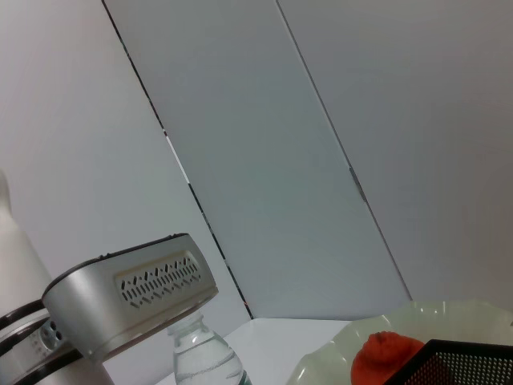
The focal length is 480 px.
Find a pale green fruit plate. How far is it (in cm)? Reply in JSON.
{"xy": [417, 317], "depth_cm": 51.4}
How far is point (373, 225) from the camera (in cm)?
61.8
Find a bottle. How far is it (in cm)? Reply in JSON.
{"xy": [204, 356], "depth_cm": 41.4}
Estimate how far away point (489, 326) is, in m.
0.440
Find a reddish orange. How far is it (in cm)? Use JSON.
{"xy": [385, 356], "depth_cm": 43.6}
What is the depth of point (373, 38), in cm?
51.4
